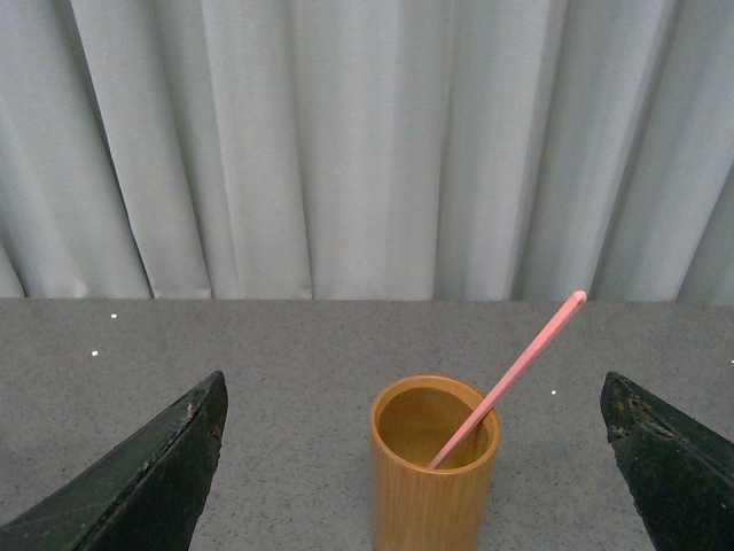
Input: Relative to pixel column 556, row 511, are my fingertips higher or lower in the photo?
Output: Higher.
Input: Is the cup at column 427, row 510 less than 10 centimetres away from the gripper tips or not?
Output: No.
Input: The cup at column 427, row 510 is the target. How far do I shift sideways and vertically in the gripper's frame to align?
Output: Right 2.7 centimetres; down 18.0 centimetres.
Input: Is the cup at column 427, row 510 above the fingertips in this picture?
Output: No.
